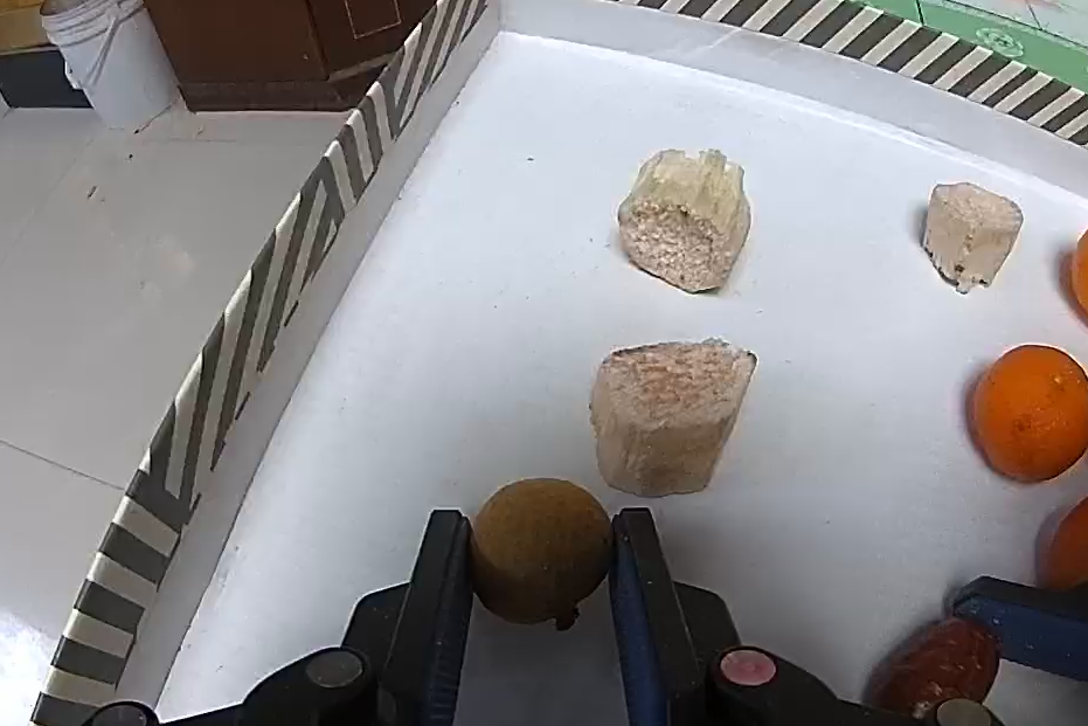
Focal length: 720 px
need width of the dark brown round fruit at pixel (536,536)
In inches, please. 0.9 inches
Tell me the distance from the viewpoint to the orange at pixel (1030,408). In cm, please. 12.5 centimetres
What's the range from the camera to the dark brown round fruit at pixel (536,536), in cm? 10.8 centimetres
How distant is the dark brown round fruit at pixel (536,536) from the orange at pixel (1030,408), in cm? 10.6 centimetres
